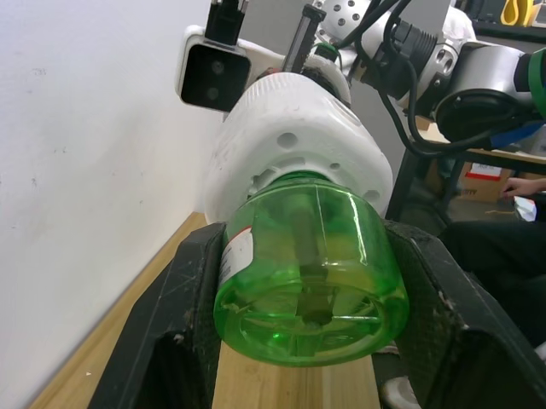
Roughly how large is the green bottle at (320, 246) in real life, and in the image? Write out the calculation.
Actual span ≈ 4.5 cm
Edge pixels: (302, 365), (330, 182)
Apparent span = sqrt((330 - 302)^2 + (365 - 182)^2) = 185 px
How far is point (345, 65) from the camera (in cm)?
26.9
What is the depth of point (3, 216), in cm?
24.4
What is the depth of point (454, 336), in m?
0.058
